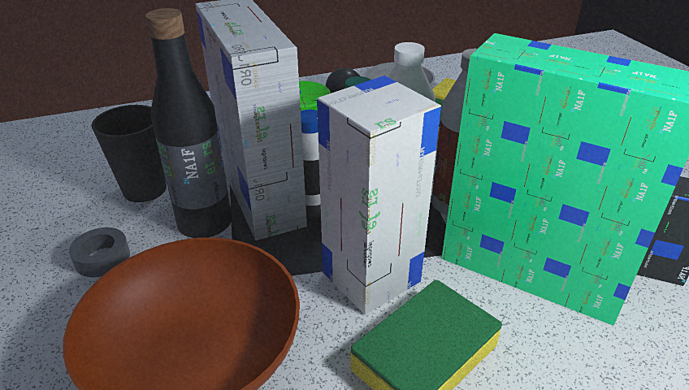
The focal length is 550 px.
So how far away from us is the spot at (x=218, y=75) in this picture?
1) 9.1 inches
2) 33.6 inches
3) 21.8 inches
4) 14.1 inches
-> 3)
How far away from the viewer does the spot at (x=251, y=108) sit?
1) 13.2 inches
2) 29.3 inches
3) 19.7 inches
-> 3)
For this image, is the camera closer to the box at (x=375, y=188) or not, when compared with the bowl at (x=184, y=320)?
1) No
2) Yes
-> 2)
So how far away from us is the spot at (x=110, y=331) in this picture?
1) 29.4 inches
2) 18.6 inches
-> 2)
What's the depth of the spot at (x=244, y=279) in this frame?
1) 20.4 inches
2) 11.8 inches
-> 1)
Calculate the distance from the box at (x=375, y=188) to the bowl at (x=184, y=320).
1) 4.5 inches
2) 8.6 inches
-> 2)
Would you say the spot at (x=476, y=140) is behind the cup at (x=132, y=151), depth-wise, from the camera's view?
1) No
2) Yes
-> 1)
